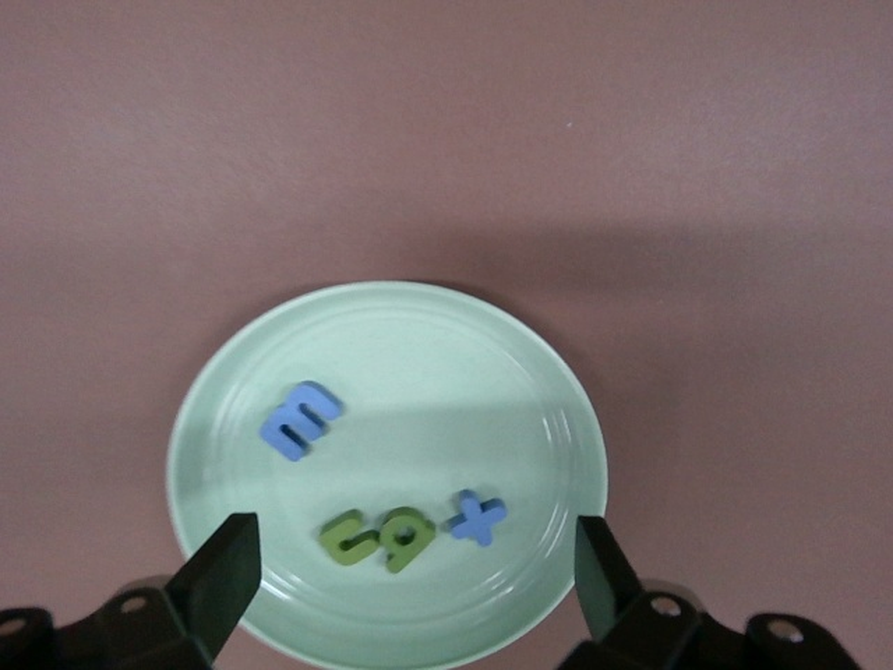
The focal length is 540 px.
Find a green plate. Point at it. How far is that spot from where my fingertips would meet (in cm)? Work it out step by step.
Where the fingertips would meet: at (417, 545), depth ≈ 16.4 cm
Green plate: at (417, 349), depth ≈ 25.4 cm
Forward = object depth − fingertip depth = 25.4 − 16.4 = 9.0 cm
Right of the fingertips ≈ -0.5 cm
Down from the fingertips ≈ -5.8 cm
Total distance = √(forward² + right² + down²) = √(9.0² + (-0.5)² + (-5.8)²) = 10.7 cm
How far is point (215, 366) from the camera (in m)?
0.228
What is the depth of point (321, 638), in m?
0.275
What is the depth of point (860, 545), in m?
0.302
